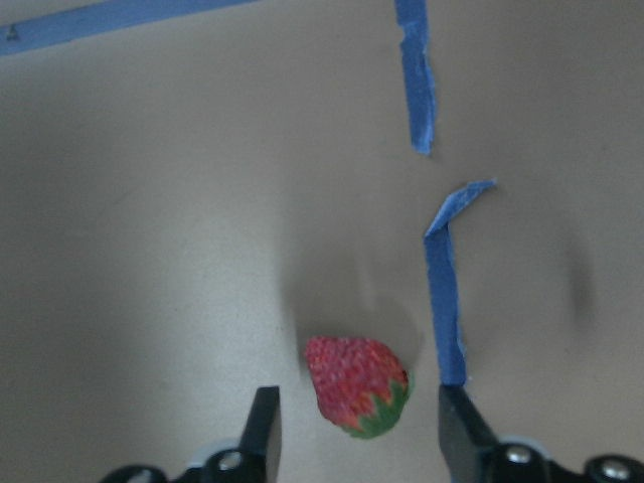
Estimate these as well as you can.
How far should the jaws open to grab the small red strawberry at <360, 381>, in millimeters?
30 mm
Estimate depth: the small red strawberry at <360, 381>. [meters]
0.150 m
